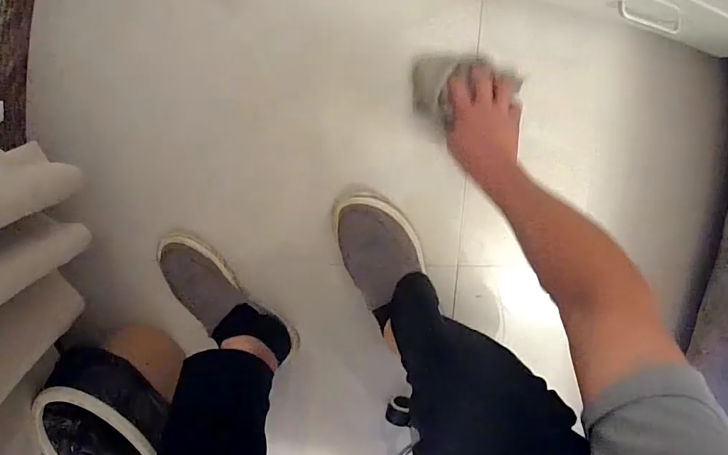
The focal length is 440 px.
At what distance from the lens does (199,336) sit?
60.8 cm

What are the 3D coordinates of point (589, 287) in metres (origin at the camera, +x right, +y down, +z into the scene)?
(0.183, 0.048, 0.320)

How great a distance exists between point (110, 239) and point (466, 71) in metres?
0.619

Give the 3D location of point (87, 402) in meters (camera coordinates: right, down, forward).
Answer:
(-0.350, 0.198, 0.425)

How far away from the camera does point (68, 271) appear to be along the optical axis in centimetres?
63.5

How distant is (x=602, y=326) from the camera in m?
0.288

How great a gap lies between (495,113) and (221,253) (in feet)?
1.534

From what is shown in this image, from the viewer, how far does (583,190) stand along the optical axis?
0.639m

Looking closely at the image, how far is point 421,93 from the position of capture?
58.4cm

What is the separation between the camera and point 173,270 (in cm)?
62.8

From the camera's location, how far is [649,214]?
0.610 meters

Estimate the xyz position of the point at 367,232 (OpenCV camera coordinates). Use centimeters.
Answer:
(0.6, 0.7, 63.6)

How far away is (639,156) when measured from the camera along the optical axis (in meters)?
0.595

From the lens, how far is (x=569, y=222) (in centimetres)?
37.0
